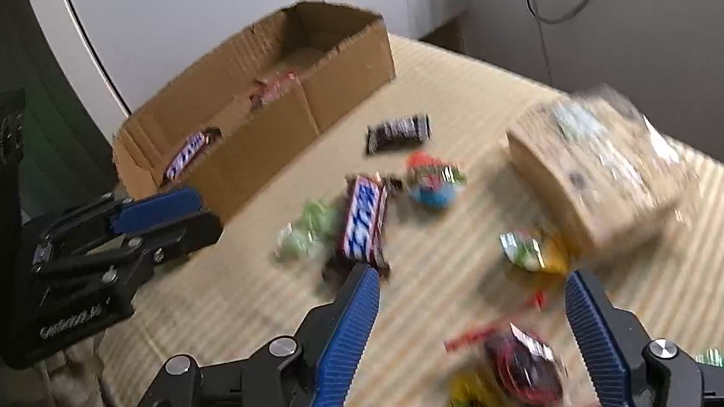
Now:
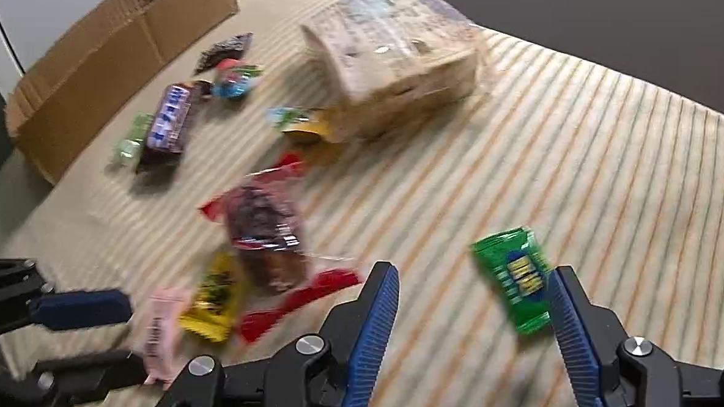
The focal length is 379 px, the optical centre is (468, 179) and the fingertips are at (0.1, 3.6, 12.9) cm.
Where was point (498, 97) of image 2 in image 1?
[690, 225]
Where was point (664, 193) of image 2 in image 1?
out of view
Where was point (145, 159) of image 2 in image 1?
[334, 261]
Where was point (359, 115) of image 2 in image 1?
[598, 254]
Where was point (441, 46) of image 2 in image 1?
[658, 181]
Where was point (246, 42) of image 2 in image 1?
[425, 128]
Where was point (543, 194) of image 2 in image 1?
out of view
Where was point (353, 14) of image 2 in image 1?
[568, 131]
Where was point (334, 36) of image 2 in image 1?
[558, 160]
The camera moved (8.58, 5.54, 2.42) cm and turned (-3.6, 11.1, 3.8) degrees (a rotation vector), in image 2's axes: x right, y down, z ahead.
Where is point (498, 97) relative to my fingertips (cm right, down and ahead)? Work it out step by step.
Match in image 1: (690, 225)
Lens distortion: too large to triangulate
Depth ≈ 21.8 cm
Right of the camera = (x - centre x) * depth / focal length = (498 - 468) * 21.8 / 379 = 1.7 cm
Down from the camera = (y - centre y) * depth / focal length = (97 - 179) * 21.8 / 379 = -4.7 cm
From the fingertips = (right, down, depth) - fingertips = (1.7, -4.7, 21.8) - (0.1, 3.6, 12.9) = (1.6, -8.3, 8.9) cm
Would the fingertips close on that exact spot? no
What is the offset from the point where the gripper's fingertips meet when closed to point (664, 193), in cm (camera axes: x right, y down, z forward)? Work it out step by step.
Match in image 1: out of view, so can't triangulate
Depth ≈ 17.8 cm
Right of the camera ≈ 10.2 cm
Down from the camera ≈ 0.7 cm
From the fingertips = (right, down, depth) - fingertips = (10.2, 0.7, 17.8) - (0.1, 3.6, 12.9) = (10.1, -2.9, 4.9) cm
Would the fingertips close on that exact spot? no
